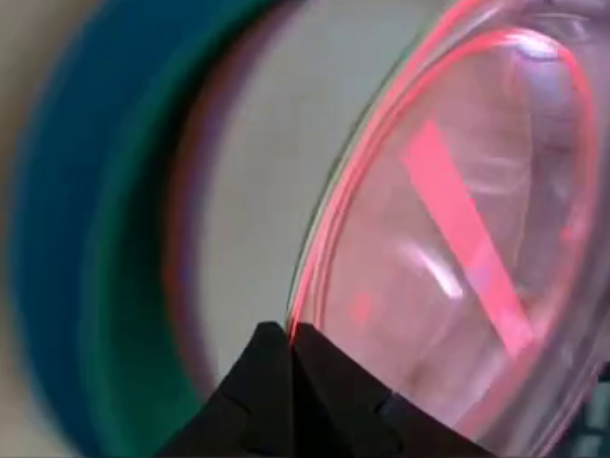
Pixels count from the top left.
The depth of the point at 192,292 is 6.8 inches.
Comparing the point at 278,419 with the point at 12,402, the object at greater depth is the point at 12,402.
The camera is separated from the point at 241,155 by 7.2 inches.
The distance between the lens and the point at 138,150 is 6.8 inches.
The actual distance between the point at 192,292 and the point at 278,419 is close to 4.4 inches.
